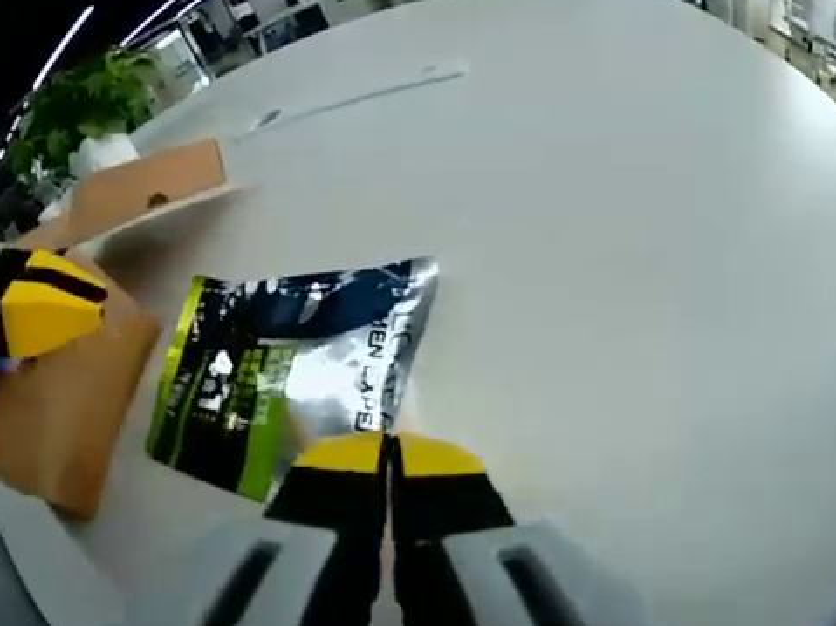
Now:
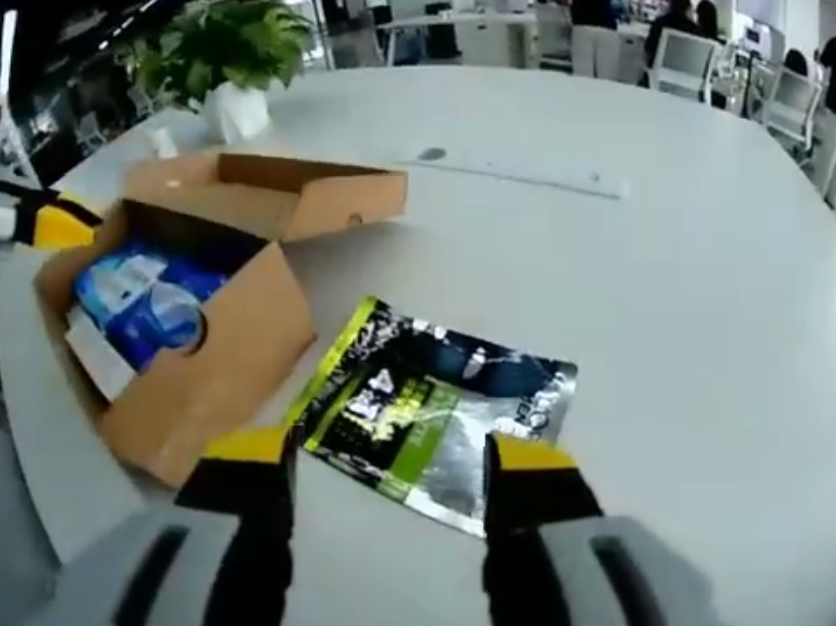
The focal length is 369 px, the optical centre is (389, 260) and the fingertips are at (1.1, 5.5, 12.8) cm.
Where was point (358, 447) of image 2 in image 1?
[212, 446]
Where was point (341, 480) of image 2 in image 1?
[202, 489]
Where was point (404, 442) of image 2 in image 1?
[250, 425]
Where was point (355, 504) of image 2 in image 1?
[219, 511]
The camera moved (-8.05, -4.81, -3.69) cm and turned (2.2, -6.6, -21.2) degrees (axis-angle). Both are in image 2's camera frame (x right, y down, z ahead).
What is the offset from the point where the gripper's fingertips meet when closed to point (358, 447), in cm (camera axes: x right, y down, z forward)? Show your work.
In image 1: (212, 446)
Lens distortion: too large to triangulate
Estimated depth ≈ 19.4 cm
Right of the camera ≈ -1.8 cm
Down from the camera ≈ 10.8 cm
Offset = (right, down, depth) - fingertips = (-1.8, 10.8, 19.4) - (1.1, 5.5, 12.8) = (-2.9, 5.3, 6.6) cm
Would closing now pinch that exact spot? no
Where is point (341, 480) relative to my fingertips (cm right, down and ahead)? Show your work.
In image 1: (202, 489)
Lens distortion: too large to triangulate
Estimated depth ≈ 18.1 cm
Right of the camera ≈ -2.7 cm
Down from the camera ≈ 12.5 cm
Offset = (right, down, depth) - fingertips = (-2.7, 12.5, 18.1) - (1.1, 5.5, 12.8) = (-3.8, 7.0, 5.3) cm
Would closing now pinch that exact spot? no
